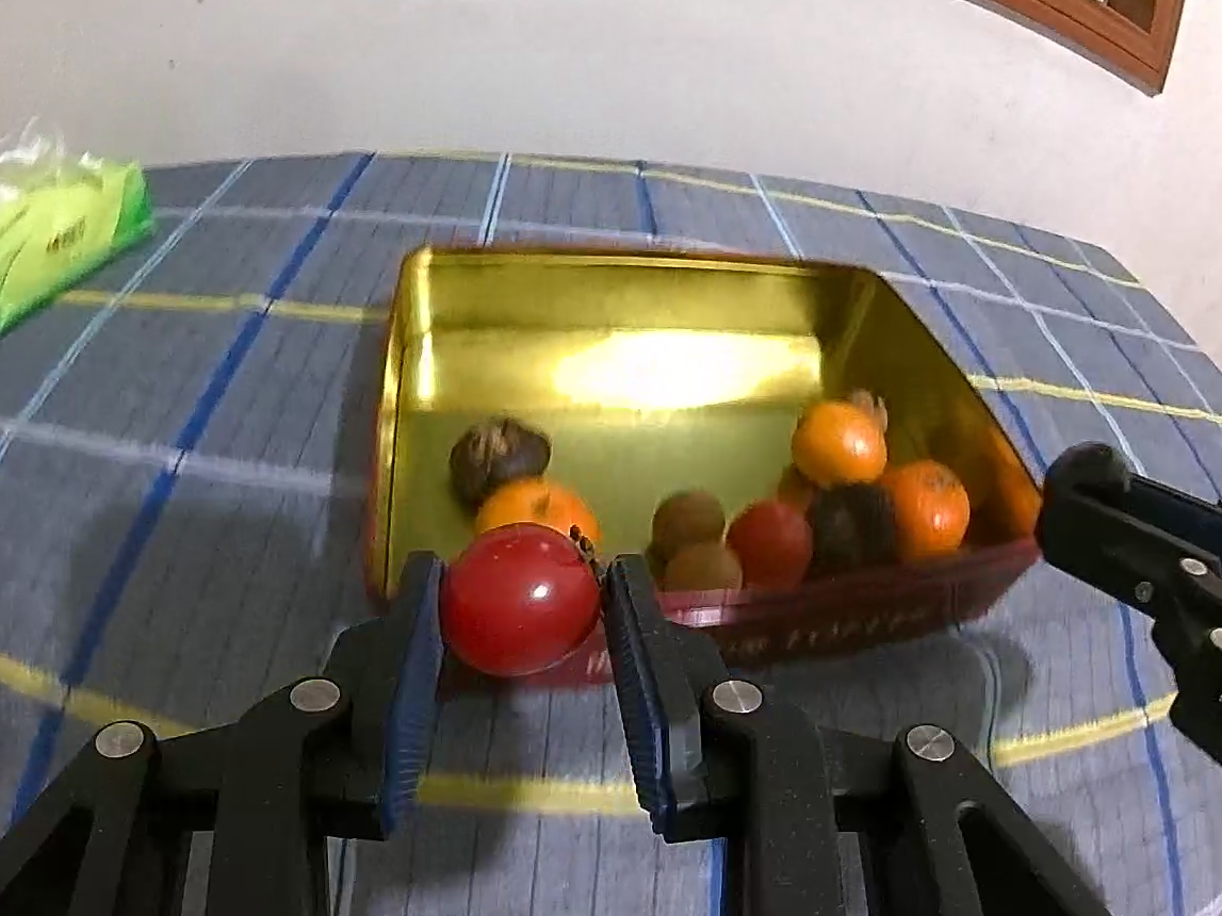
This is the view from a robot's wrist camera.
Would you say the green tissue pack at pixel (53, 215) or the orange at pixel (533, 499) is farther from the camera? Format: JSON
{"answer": "green tissue pack"}
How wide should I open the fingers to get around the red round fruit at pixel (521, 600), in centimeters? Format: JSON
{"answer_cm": 2.8}
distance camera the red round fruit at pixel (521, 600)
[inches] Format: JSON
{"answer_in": 4.1}
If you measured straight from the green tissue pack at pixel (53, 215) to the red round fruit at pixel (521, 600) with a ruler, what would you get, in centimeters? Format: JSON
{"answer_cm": 37.0}
